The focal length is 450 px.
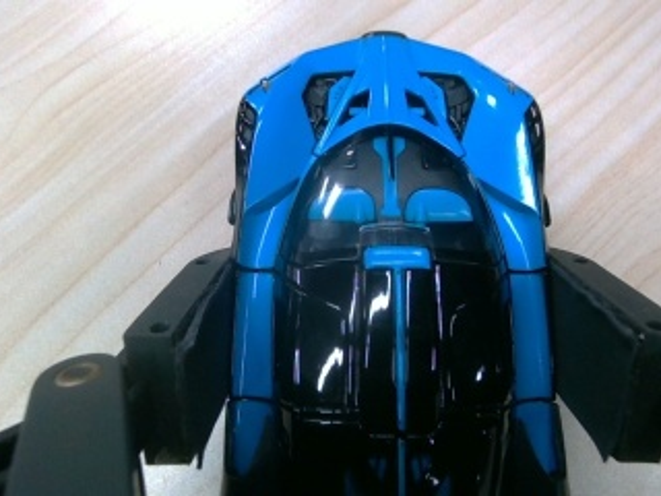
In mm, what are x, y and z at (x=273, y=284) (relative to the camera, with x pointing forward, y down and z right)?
(80, 6, -10)

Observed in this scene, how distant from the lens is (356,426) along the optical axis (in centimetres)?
7.0

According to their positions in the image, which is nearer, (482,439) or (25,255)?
(482,439)

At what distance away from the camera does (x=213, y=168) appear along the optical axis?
127mm

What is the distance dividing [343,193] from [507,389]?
0.043 metres

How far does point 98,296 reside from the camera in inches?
4.70

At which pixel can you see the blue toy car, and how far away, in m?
(391,238), 0.076 m

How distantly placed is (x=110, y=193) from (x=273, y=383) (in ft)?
0.270

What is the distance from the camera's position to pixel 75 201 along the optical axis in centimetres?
12.7

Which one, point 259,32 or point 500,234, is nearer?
point 500,234

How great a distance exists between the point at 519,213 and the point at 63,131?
0.128 meters

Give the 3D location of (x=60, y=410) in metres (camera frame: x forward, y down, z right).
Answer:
(0.055, 0.020, -0.033)

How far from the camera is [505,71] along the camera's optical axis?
12.9 cm

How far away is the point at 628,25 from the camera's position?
0.130 meters

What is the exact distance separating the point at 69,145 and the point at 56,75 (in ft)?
0.084

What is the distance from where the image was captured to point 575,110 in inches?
4.88

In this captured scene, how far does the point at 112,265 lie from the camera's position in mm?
121

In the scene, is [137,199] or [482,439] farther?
[137,199]
